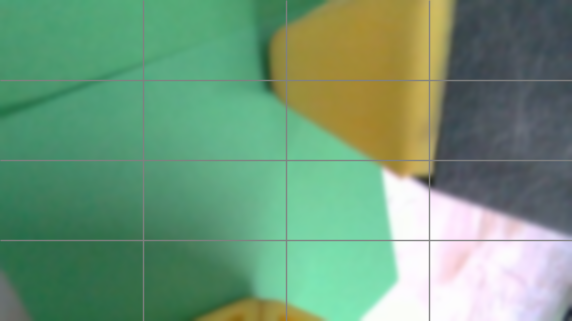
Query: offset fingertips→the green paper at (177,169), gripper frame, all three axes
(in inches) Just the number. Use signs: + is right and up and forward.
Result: (-0.7, 1.6, 0.0)
